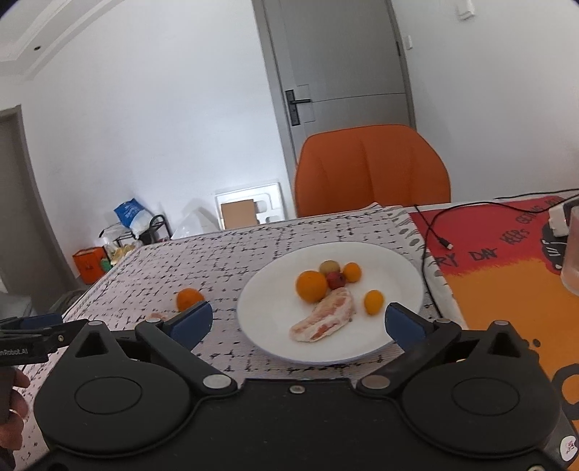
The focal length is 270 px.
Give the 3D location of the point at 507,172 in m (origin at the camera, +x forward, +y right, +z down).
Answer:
(0.735, 0.757, -0.242)

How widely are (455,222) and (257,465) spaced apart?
527 millimetres

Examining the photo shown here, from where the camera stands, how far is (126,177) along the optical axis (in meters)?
1.838

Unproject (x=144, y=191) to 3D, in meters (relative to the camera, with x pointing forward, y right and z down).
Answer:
(1.888, -1.213, -0.380)

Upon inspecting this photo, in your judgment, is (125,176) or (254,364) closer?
(254,364)

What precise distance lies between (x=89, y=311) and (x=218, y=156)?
1.542 m

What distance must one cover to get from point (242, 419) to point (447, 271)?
0.367 meters

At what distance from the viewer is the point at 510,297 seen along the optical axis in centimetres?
25.6

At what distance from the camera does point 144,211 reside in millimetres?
1883

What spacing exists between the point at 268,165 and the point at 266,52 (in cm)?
77.2

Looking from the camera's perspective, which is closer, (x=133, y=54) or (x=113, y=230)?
(x=133, y=54)

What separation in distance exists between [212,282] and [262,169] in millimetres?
1468

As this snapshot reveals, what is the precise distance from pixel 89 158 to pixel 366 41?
2.349 m

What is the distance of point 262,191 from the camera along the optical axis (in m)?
1.808

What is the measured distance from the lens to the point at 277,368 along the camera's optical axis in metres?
0.249

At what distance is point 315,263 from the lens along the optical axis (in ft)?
1.218

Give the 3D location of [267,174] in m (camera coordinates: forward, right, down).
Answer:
(1.785, -0.203, -0.436)

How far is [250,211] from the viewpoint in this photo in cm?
183.9

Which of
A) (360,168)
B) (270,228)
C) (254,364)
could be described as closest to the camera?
(254,364)

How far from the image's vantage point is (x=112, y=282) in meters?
0.487

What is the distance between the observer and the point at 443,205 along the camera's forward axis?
0.528m

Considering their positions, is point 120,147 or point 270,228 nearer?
point 270,228

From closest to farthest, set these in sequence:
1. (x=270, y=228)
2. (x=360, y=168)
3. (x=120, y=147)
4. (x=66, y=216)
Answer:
(x=270, y=228), (x=360, y=168), (x=120, y=147), (x=66, y=216)
